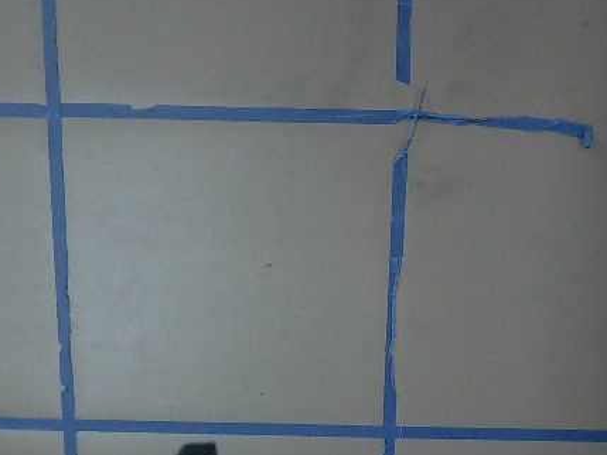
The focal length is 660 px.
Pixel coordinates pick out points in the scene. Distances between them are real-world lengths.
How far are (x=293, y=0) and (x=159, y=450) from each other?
0.349 metres

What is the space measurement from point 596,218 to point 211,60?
0.966 ft

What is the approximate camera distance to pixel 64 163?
483 mm

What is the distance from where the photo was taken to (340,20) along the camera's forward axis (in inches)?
17.62

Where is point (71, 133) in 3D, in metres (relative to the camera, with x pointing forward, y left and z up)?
(0.478, 0.163, 0.066)

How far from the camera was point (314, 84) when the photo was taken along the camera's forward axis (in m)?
0.457

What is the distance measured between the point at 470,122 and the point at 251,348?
23.0 centimetres

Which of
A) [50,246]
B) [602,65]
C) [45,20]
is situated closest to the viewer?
[602,65]

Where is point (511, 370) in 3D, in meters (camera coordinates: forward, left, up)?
(0.482, -0.156, -0.108)

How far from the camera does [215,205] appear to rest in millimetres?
479

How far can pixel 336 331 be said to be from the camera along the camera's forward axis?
48.9 cm

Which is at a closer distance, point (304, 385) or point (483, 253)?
point (483, 253)

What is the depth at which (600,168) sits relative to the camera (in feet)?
1.474

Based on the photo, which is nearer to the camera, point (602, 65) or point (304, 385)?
point (602, 65)

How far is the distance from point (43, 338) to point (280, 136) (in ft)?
0.767

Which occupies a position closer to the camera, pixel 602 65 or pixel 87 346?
pixel 602 65

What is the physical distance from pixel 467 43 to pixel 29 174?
0.323m

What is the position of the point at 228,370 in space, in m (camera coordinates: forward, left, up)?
(0.501, 0.056, -0.108)

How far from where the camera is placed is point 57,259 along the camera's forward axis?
496 millimetres

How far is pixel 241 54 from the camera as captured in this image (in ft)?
1.501

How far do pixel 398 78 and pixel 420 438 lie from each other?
271 mm

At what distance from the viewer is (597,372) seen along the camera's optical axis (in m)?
0.477

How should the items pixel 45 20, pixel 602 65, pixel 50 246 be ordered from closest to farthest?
1. pixel 602 65
2. pixel 45 20
3. pixel 50 246
